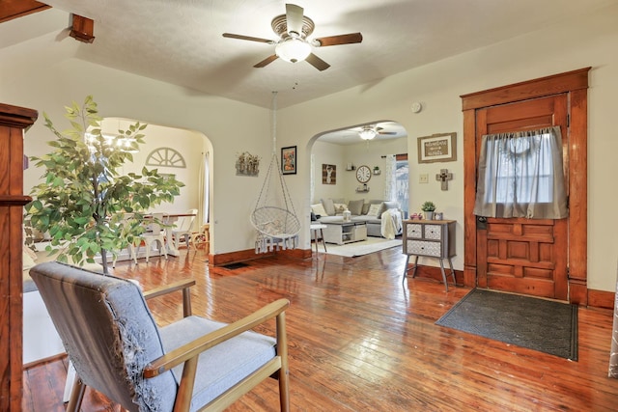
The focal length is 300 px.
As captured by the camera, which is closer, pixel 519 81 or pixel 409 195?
pixel 519 81

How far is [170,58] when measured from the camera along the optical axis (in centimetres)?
359

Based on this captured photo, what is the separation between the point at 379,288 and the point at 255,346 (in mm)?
2590

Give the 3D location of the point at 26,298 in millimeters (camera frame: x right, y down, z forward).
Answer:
(-1931, 634, 2033)

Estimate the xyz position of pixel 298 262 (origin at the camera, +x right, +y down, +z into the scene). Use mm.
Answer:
(-174, 979, 5109)

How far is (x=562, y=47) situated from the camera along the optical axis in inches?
118

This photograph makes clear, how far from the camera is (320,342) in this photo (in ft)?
7.64

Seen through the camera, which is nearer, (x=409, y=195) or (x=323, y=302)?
(x=323, y=302)

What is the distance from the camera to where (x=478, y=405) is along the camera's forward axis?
5.27 ft

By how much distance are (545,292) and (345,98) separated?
3.66 metres

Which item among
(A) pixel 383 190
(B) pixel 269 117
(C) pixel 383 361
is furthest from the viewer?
(A) pixel 383 190

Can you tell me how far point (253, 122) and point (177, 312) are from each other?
368cm

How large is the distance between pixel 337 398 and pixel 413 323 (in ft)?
3.99

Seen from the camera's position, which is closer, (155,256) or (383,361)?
(383,361)

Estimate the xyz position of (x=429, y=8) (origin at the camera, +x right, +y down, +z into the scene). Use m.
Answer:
(1.10, -1.80, 2.71)

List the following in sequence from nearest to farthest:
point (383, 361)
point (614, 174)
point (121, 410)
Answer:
point (121, 410) < point (383, 361) < point (614, 174)

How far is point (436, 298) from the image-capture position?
3.24 m

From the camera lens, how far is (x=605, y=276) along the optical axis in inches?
112

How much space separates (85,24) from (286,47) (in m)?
1.93

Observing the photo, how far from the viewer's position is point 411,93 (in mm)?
4027

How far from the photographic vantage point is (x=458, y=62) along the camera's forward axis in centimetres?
363

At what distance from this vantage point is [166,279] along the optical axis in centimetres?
414

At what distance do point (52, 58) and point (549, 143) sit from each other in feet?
17.7
